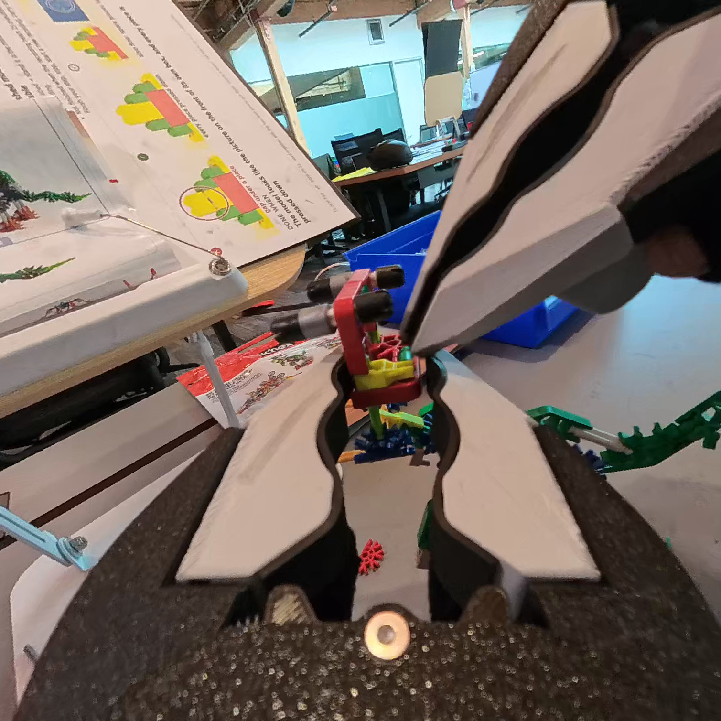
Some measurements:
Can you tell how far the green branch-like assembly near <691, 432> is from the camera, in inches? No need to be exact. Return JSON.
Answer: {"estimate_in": 6}
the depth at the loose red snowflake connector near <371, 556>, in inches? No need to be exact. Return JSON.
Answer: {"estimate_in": 9}
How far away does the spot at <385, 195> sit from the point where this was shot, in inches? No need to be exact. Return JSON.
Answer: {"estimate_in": 99}
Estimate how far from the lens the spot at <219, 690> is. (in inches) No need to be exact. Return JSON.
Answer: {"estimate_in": 2}
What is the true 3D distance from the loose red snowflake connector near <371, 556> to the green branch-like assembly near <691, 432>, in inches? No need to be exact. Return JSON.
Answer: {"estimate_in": 7}
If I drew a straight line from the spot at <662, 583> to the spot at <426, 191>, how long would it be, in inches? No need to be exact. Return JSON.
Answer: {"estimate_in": 164}
